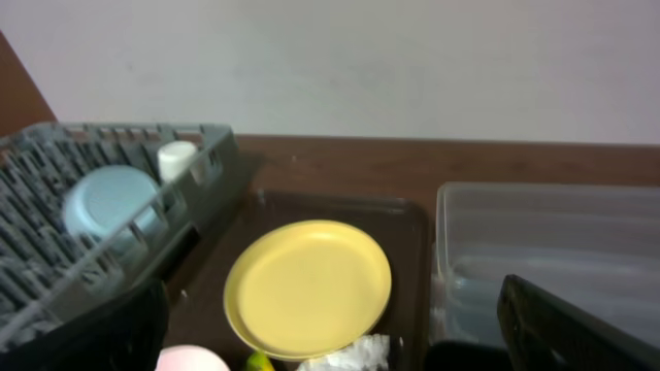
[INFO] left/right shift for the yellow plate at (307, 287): 0.023 m left.
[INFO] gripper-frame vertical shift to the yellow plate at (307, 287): 0.193 m down.
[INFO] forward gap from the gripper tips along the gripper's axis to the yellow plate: 0.226 m.
